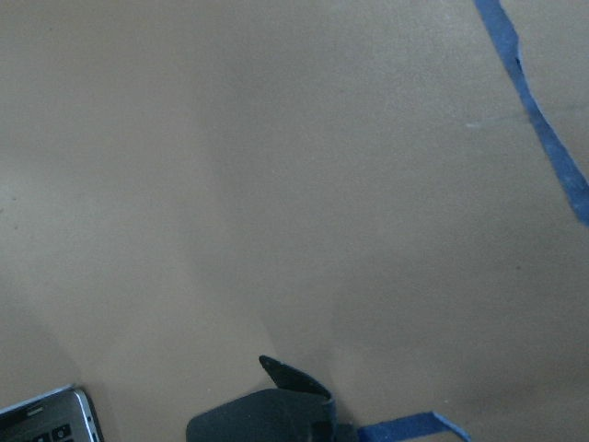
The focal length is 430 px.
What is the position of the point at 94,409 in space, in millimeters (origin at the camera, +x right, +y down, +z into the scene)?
(-128, 121, 270)

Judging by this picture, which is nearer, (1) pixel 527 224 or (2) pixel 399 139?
(1) pixel 527 224

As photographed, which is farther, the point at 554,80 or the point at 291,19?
the point at 291,19

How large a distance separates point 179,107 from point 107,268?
0.113 m

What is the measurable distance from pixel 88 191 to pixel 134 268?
2.56 inches

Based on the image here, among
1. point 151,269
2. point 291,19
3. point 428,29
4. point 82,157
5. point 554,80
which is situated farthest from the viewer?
point 82,157

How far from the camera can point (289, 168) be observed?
22.9 centimetres

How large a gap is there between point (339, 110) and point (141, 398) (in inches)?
8.04

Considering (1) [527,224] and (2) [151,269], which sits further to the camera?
(2) [151,269]

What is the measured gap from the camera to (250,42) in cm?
24.3

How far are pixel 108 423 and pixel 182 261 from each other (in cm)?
11.5

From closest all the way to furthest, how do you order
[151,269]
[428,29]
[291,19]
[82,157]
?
[428,29]
[291,19]
[151,269]
[82,157]

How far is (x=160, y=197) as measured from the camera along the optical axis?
261 millimetres

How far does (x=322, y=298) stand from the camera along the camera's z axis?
0.216 meters

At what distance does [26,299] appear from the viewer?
30.0 centimetres

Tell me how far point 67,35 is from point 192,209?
0.167m

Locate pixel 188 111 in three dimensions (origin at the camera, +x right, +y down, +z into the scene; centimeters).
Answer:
(-6.5, -6.5, 25.7)

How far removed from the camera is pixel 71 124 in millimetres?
293

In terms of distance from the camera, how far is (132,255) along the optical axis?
26.6 cm

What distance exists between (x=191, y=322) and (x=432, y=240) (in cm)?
14.2

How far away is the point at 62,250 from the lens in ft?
0.950

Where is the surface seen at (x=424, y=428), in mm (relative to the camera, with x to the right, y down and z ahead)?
(59, 95, 194)

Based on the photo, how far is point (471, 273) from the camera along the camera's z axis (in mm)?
192
